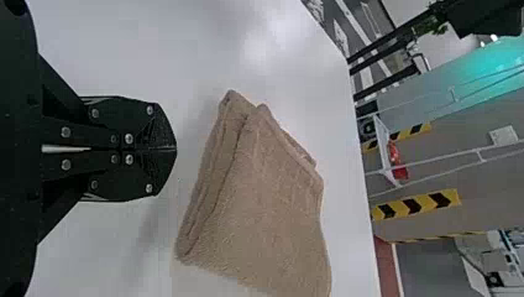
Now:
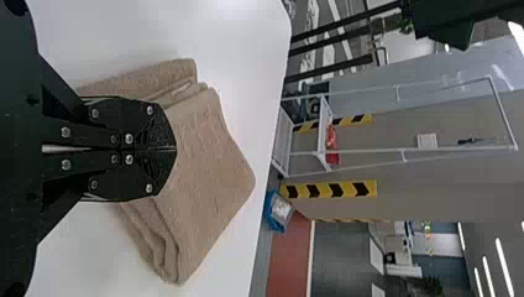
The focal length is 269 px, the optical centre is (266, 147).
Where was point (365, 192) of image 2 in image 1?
[446, 202]
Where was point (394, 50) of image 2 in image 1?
[433, 53]
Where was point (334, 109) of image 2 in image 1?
[387, 125]
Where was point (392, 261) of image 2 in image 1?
[498, 283]
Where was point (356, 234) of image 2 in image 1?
[444, 253]
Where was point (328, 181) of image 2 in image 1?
[400, 198]
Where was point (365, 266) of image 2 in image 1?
[467, 292]
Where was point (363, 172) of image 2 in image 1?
[438, 182]
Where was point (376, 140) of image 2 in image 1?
[442, 146]
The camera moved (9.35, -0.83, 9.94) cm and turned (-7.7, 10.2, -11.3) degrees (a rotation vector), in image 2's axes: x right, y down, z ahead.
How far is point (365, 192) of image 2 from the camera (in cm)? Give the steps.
Match in image 1: (446, 202)
Lens distortion: small
With the camera's turn undone = (446, 202) rotated by (7.7, -10.2, 11.3) degrees = (372, 188)
Parallax in x = 372 − 365 = 7 px, too small to triangulate
Depth by eye ≈ 199.4 cm
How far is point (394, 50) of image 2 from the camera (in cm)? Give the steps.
Match in image 1: (433, 53)
Lens distortion: small
With the camera's turn undone = (433, 53) rotated by (7.7, -10.2, 11.3) degrees = (396, 51)
Parallax in x = 396 − 394 = 2 px, too small to triangulate
Depth by eye ≈ 750.0 cm
